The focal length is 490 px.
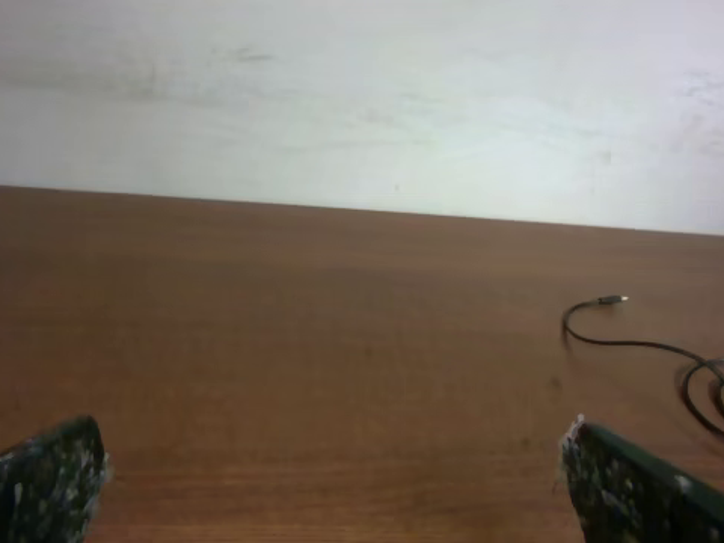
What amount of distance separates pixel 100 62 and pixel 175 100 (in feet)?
0.274

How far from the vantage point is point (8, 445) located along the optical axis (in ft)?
0.888

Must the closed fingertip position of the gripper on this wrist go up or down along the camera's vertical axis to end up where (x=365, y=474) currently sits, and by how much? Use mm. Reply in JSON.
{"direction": "down", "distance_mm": 86}

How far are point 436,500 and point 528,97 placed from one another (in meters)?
0.479

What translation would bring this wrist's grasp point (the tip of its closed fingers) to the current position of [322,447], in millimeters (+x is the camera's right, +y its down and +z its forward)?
(-21, 74, 205)

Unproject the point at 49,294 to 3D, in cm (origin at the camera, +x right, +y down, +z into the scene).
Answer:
(-26.0, 1.9, 39.6)

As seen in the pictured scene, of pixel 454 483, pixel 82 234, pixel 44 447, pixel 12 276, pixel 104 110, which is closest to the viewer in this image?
pixel 44 447

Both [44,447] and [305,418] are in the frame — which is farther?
[305,418]

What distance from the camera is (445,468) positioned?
300mm

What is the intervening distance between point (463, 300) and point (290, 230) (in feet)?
0.695

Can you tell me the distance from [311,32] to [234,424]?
41.5 cm

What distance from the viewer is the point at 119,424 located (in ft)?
0.966

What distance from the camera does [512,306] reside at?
47.2 cm

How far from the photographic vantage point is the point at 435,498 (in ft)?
0.923

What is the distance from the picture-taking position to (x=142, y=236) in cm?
49.9

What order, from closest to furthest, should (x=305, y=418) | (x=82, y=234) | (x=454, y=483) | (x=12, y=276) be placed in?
(x=454, y=483) < (x=305, y=418) < (x=12, y=276) < (x=82, y=234)

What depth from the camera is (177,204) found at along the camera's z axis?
57.5cm

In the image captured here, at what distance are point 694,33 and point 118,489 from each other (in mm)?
713

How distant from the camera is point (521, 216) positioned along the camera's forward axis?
0.663m

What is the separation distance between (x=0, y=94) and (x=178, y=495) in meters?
0.503

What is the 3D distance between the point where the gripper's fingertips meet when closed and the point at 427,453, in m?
0.232

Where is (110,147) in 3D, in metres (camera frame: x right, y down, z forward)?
(-0.293, -0.145, 0.559)

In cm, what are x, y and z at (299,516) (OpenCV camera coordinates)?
(-3.4, 13.1, 26.0)

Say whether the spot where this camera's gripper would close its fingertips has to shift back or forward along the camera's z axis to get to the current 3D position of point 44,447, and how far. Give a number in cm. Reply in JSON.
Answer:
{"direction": "back", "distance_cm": 2.0}

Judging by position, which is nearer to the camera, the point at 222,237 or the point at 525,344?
the point at 525,344

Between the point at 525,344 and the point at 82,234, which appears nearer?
the point at 525,344

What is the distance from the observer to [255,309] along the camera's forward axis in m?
0.415
